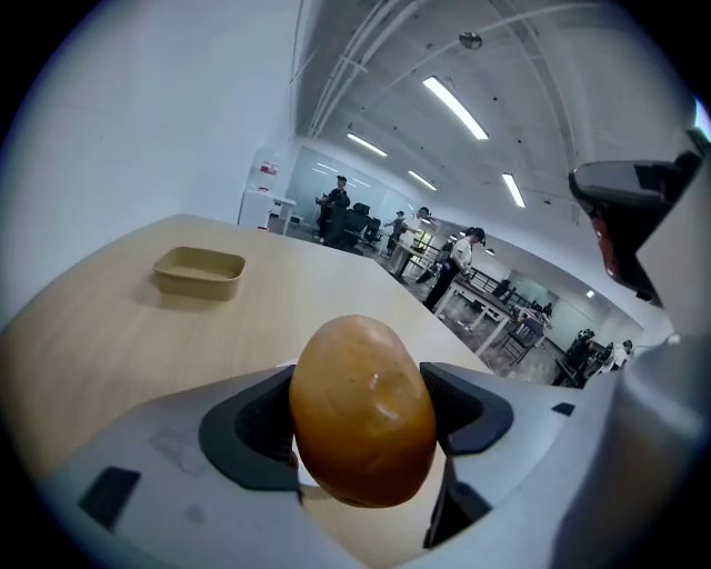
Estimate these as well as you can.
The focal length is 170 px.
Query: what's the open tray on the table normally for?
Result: holding or carrying small items
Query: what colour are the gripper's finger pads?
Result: black
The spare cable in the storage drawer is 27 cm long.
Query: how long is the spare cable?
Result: The spare cable is 27 cm long.
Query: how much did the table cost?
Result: can't tell from the photo
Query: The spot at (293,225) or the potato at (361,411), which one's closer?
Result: potato at (361,411)
